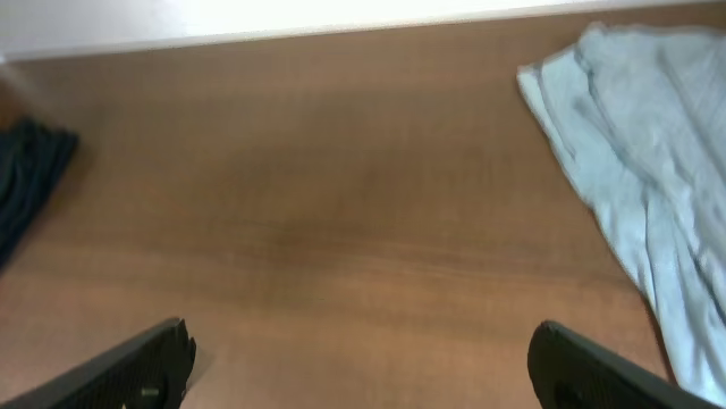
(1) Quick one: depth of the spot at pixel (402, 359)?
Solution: about 337 millimeters
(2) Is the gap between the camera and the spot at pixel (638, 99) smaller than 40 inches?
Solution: yes
